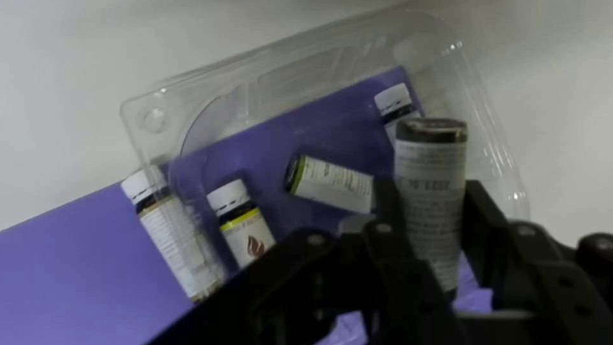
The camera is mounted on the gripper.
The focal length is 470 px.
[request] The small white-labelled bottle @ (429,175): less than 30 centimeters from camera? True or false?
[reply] true
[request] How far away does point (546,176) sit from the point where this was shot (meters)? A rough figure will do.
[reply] The camera is 0.33 meters from point (546,176).
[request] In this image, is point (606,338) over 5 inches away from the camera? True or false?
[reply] false
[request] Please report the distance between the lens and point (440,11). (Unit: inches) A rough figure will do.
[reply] Point (440,11) sits about 13 inches away.
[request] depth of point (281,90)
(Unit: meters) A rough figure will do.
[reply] Close to 0.30 meters.
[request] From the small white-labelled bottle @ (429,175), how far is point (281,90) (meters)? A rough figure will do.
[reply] Just about 0.16 meters.
